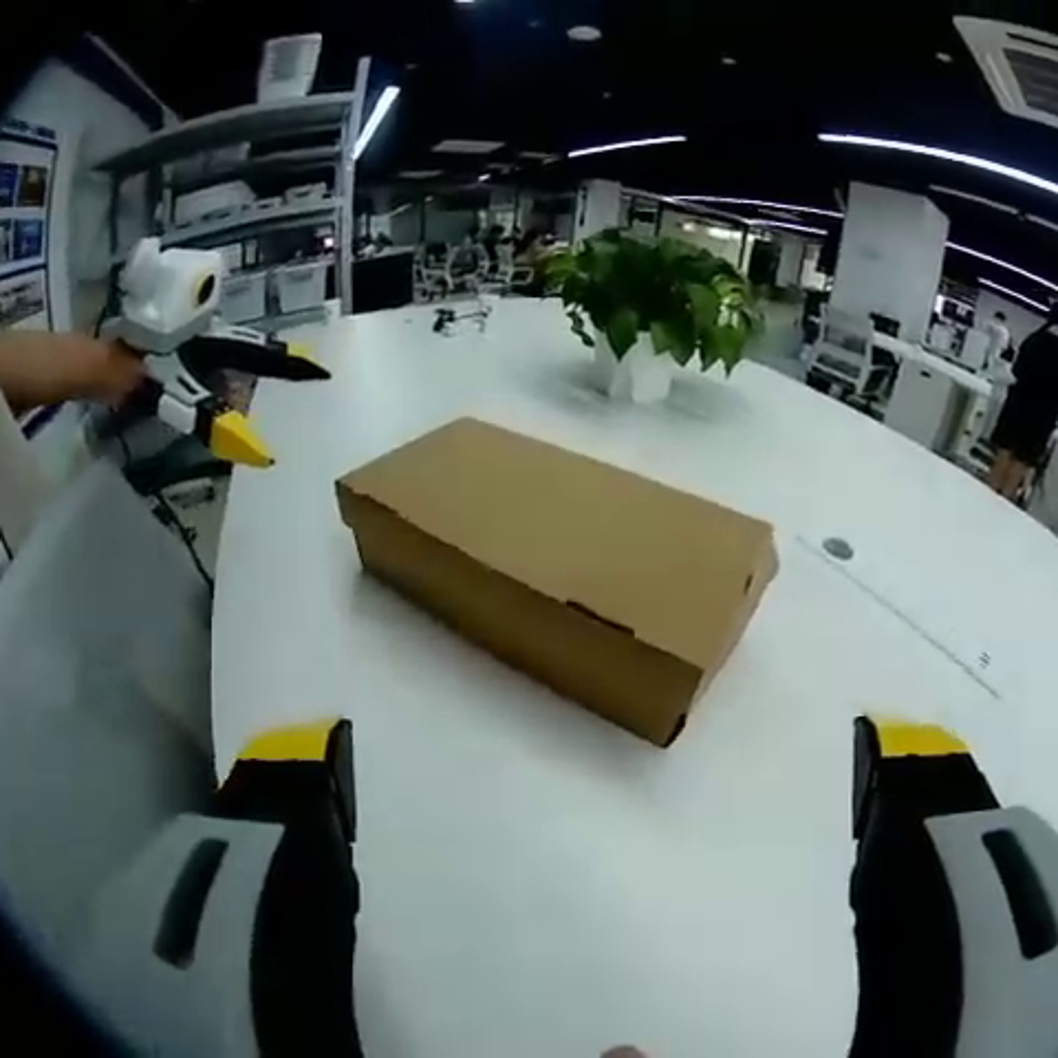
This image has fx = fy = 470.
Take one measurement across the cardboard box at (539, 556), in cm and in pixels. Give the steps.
True size ≈ 16.5 cm
Edge pixels: (489, 649), (594, 459)
Apparent size = sqrt((594 - 489)^2 + (649 - 459)^2) = 217 px
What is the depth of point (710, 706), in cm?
29.6
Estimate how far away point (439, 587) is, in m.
0.306
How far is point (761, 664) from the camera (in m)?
0.330
